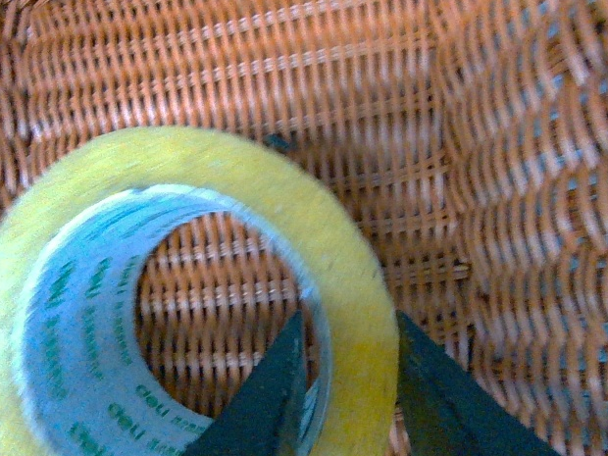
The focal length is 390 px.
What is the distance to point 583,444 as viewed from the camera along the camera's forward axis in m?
0.102

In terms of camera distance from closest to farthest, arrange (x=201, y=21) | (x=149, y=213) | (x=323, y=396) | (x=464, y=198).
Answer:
(x=323, y=396), (x=149, y=213), (x=464, y=198), (x=201, y=21)

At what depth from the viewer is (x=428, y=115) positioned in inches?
5.63

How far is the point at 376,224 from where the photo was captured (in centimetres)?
14.1

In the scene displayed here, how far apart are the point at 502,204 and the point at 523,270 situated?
0.021 meters

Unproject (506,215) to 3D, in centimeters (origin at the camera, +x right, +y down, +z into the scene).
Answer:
(6.3, -0.4, 12.0)

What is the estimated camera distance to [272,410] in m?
0.067

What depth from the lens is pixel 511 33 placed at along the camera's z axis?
0.388 feet

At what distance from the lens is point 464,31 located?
0.441 ft

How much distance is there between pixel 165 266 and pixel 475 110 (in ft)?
0.407

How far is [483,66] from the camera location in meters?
0.127

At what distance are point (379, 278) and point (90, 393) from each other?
88 mm

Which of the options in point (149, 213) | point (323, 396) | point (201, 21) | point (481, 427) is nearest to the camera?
point (481, 427)

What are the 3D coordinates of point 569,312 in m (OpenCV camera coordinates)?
(0.072, 0.023, 0.104)

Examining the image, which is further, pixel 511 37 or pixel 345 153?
pixel 345 153

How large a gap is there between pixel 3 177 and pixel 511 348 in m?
0.195

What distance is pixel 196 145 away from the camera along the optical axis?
0.094 meters

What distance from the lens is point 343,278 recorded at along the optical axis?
87 mm

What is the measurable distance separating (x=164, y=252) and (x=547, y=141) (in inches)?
5.20

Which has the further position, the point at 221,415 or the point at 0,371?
the point at 0,371

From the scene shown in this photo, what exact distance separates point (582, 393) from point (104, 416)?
0.131 m

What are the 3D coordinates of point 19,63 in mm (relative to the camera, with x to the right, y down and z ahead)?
(-119, -69, 164)

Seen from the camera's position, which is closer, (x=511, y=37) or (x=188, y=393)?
(x=511, y=37)
